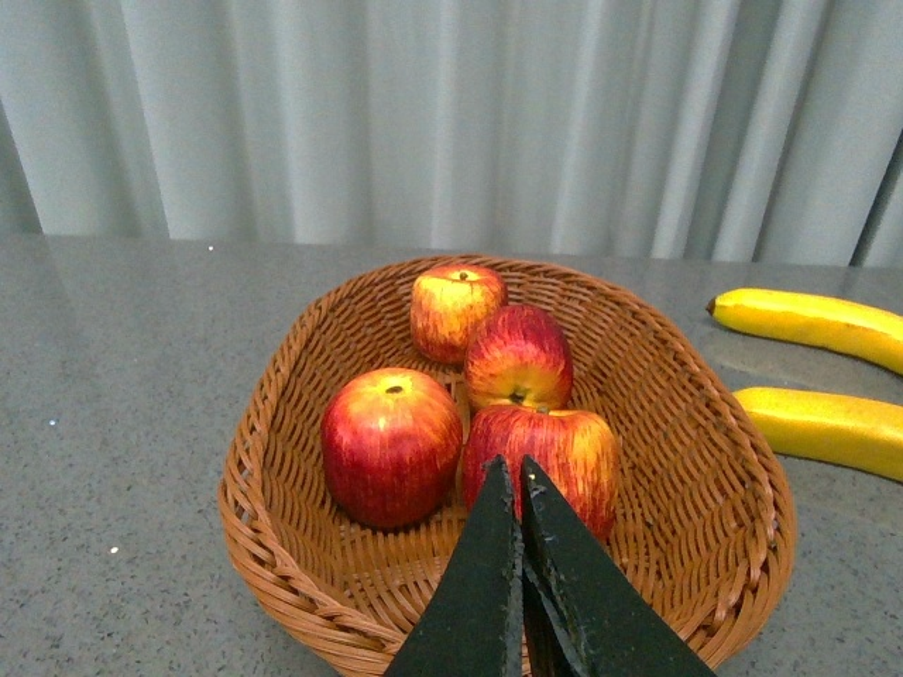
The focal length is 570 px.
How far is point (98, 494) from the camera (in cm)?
30.2
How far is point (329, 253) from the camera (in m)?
0.644
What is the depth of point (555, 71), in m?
0.589
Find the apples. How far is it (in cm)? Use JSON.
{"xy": [394, 443], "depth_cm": 24.5}
